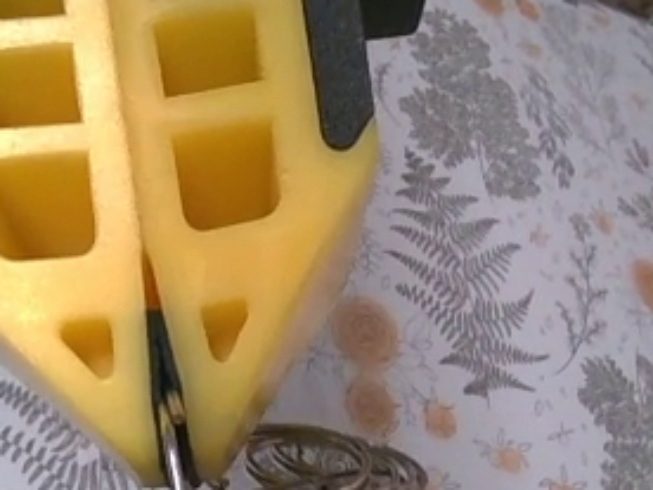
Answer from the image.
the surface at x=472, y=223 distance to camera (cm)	54.9
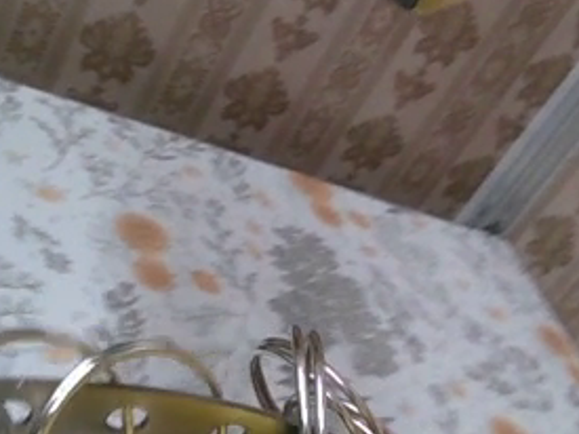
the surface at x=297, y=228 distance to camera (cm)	67.8
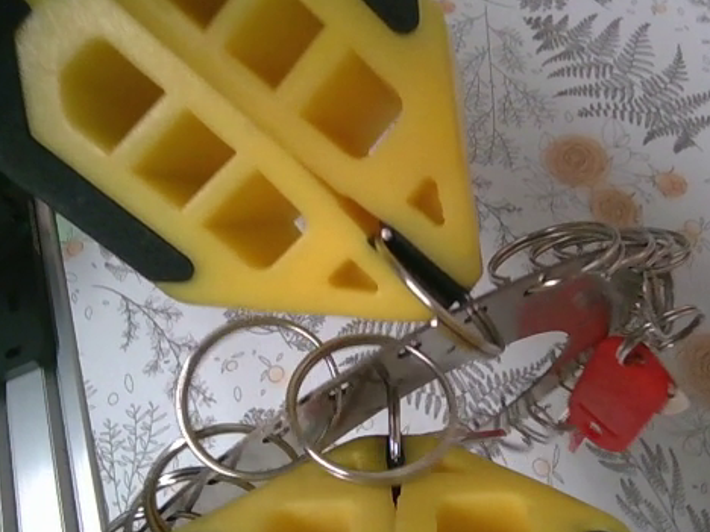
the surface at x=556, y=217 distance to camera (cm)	34.6
